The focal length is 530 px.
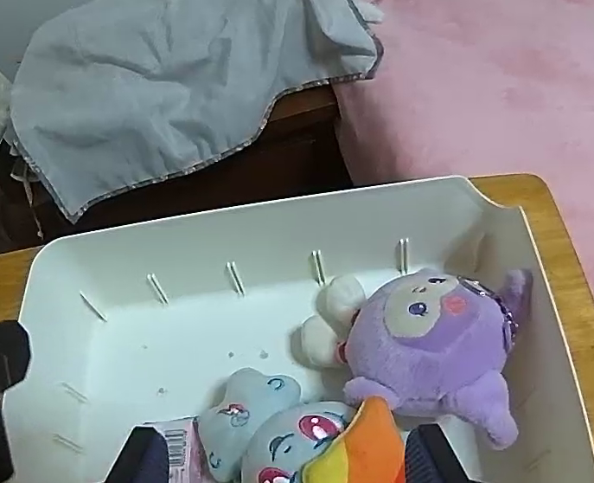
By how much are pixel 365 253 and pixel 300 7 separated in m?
0.499

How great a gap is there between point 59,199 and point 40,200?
3.93 inches

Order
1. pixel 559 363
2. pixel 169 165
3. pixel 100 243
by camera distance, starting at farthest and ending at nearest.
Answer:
pixel 169 165 > pixel 100 243 > pixel 559 363

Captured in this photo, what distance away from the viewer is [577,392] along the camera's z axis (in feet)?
0.721

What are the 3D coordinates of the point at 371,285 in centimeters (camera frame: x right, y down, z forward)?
(5.0, 2.9, 35.3)

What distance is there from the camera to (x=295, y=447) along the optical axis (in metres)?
0.246

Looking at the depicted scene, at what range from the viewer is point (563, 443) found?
0.747 feet

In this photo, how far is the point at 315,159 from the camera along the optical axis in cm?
79.6

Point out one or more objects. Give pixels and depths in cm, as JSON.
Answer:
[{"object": "blue rainbow plush", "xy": [307, 468], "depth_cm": 23.3}, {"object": "purple plush", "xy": [428, 347], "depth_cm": 26.0}]

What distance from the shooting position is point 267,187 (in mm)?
813

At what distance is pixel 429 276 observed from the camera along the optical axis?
11.46 inches

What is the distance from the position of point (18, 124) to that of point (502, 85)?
0.664m

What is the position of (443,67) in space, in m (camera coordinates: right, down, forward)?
(0.199, -0.239, 0.683)

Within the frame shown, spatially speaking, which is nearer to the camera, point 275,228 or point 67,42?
point 275,228

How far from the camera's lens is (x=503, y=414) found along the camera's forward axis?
24.5cm

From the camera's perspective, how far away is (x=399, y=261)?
1.141 ft

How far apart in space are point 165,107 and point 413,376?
0.561 m

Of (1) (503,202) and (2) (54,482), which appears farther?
(1) (503,202)
